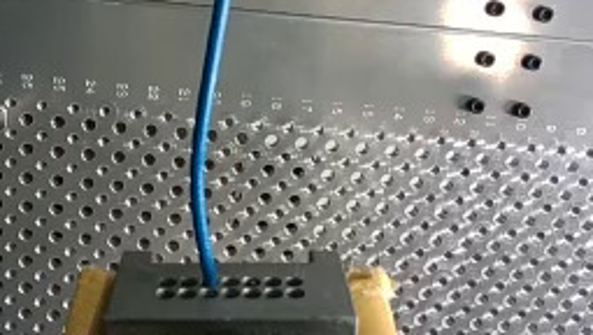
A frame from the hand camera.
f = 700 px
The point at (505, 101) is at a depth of 47 cm.
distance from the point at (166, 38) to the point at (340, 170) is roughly 14 cm
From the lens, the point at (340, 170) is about 47 cm away.
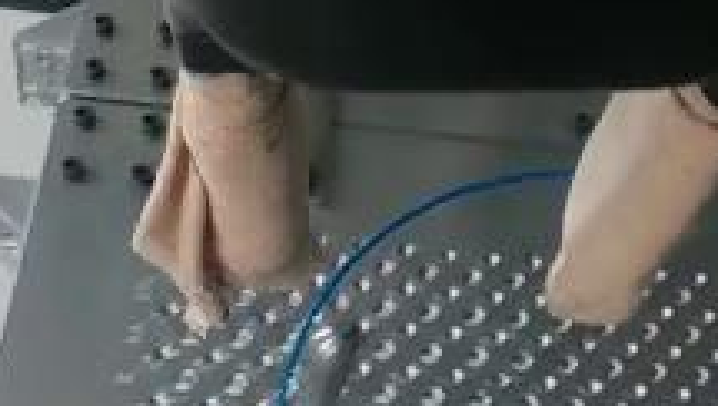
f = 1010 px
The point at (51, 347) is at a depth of 40 cm.
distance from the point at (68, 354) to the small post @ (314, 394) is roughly 17 cm
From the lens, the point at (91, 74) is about 48 cm away.
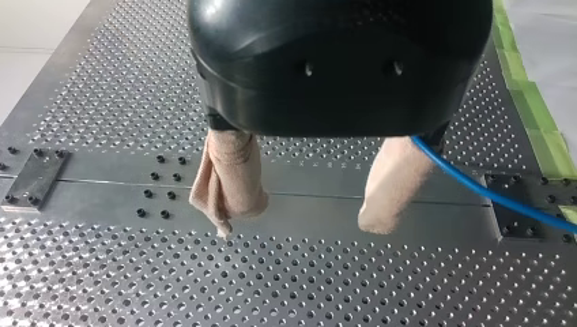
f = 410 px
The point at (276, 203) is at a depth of 54 cm.
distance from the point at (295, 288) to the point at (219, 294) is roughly 8 cm
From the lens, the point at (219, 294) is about 46 cm away.
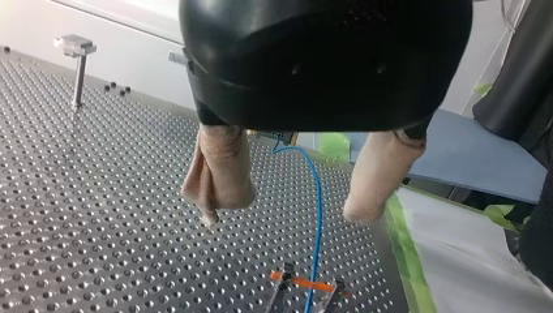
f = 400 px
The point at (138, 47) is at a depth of 121 cm.
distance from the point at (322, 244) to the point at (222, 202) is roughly 41 cm
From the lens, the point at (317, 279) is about 47 cm away.
